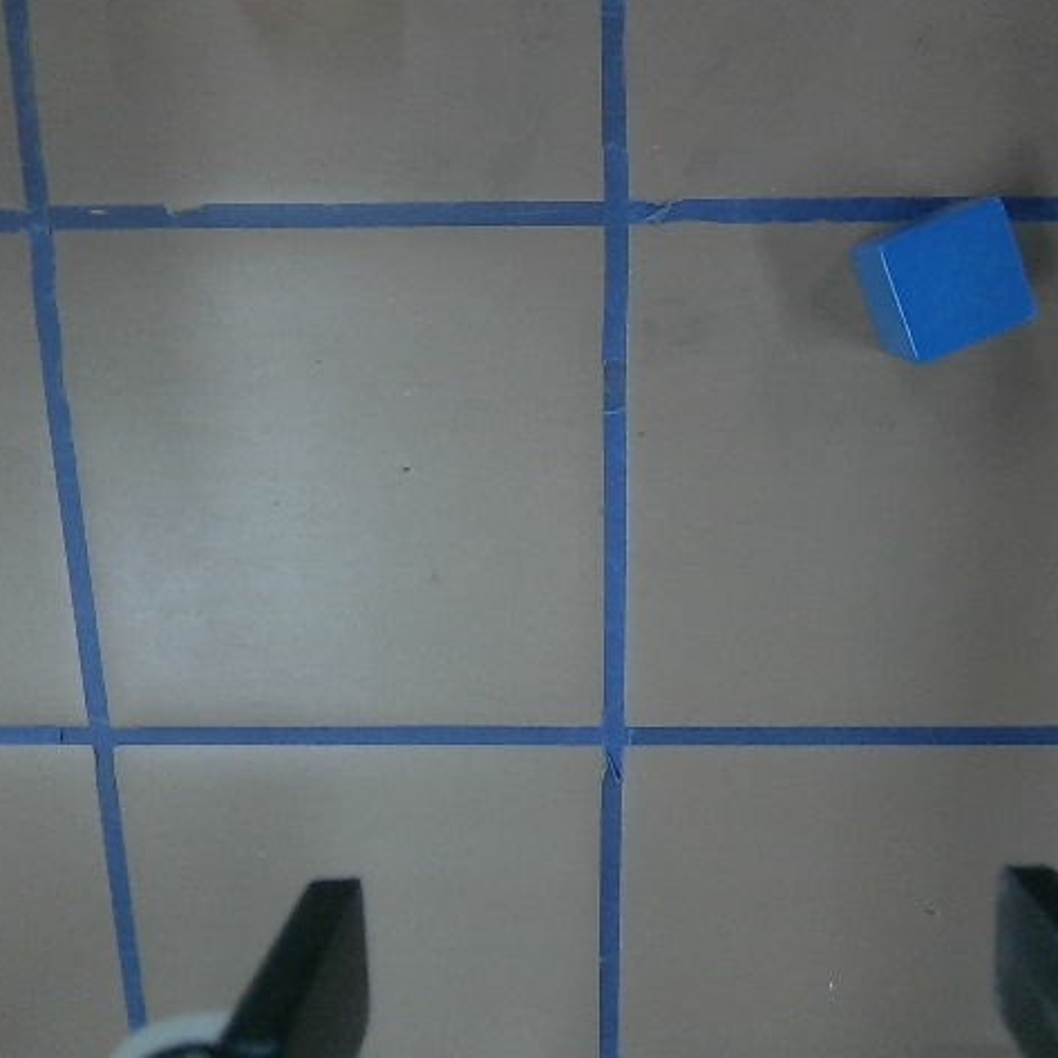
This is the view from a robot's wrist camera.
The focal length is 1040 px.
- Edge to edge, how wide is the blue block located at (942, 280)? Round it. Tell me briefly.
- About 6 cm, judging by the image.
